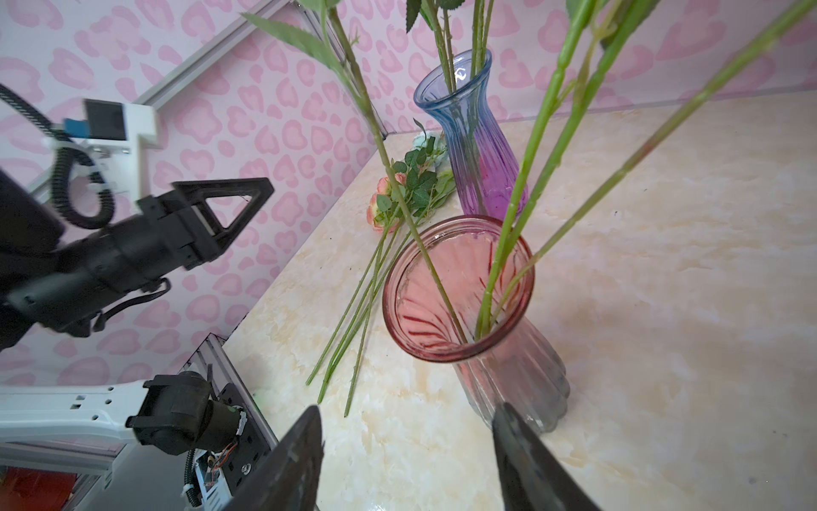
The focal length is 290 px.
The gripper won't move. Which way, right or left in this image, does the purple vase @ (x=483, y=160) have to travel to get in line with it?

left

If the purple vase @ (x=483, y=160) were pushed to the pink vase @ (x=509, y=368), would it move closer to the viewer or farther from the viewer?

closer

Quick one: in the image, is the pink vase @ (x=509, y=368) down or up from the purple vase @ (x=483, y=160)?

down

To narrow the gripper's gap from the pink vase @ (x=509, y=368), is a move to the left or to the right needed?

right

